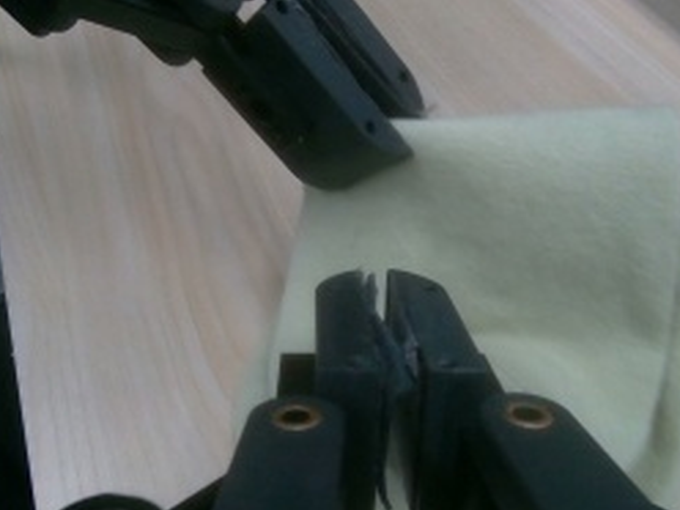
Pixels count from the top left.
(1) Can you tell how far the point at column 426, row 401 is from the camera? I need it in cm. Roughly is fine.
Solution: Approx. 7 centimeters.
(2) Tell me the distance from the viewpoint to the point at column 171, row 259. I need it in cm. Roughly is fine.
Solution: Approx. 17 centimeters.
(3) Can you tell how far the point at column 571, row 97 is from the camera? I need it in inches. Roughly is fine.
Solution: Approx. 7 inches.
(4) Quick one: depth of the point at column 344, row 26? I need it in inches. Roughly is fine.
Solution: Approx. 5 inches.
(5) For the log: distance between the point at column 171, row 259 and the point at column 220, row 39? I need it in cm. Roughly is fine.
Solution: Approx. 8 centimeters.
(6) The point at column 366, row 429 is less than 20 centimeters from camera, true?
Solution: Yes.
